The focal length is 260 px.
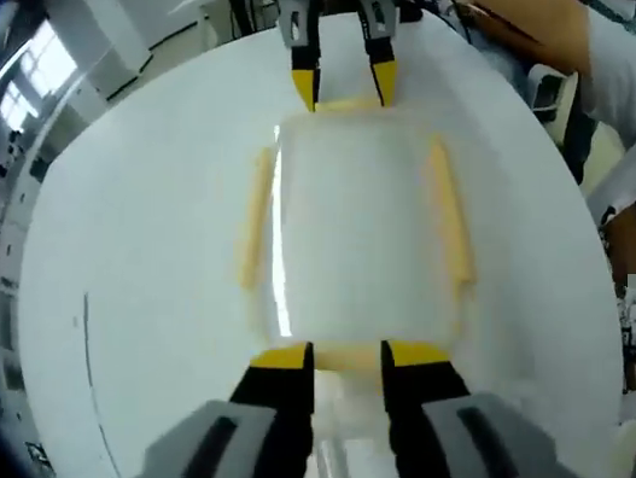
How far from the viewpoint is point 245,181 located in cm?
21.2

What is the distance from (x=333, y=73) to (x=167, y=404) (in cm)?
37.7

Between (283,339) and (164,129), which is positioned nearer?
(283,339)

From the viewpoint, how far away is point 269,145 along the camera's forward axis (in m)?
0.222

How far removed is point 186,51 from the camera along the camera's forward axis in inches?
83.79

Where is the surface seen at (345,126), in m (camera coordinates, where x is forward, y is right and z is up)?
(0.213, 0.024, 0.102)

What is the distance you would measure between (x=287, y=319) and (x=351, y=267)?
0.182ft

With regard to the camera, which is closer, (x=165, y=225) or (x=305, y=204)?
(x=305, y=204)

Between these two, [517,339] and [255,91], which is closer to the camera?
[517,339]

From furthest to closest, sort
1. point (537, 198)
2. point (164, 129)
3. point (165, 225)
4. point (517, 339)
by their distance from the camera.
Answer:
point (164, 129)
point (165, 225)
point (537, 198)
point (517, 339)

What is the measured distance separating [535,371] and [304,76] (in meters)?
0.301

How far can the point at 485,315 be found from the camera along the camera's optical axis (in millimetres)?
137

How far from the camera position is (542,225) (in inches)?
5.70

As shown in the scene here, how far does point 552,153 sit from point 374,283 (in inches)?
8.84

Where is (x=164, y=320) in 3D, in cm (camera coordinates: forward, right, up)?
(18.2, -13.3, -7.1)

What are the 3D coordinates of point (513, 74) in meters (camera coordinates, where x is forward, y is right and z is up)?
(0.486, 0.598, 0.510)

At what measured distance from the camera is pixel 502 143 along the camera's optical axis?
0.177 meters

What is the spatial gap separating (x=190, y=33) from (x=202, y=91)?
401.2 centimetres

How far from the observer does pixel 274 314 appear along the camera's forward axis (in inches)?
6.58

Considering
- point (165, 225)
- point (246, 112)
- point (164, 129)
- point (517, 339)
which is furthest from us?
point (164, 129)

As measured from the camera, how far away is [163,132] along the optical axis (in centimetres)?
27.9

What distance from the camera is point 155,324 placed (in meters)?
0.182

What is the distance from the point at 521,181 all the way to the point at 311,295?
0.642 feet
